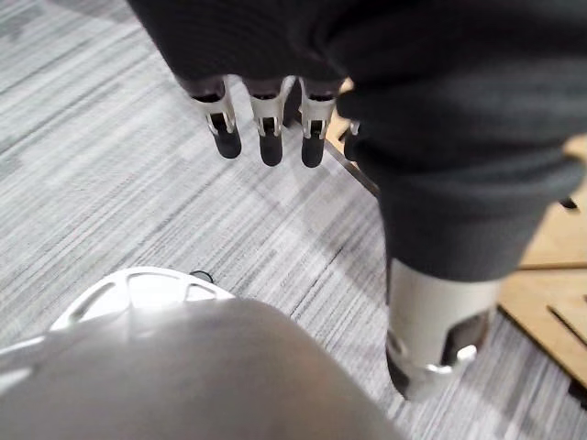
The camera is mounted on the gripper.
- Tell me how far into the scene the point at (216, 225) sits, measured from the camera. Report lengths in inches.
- 24.0 inches
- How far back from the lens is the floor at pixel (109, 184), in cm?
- 57.7 centimeters
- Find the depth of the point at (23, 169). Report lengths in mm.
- 549 millimeters
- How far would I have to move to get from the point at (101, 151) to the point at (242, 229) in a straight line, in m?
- 0.339 meters
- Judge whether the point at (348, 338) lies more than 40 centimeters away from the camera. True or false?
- True
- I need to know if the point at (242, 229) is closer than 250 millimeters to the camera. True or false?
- False
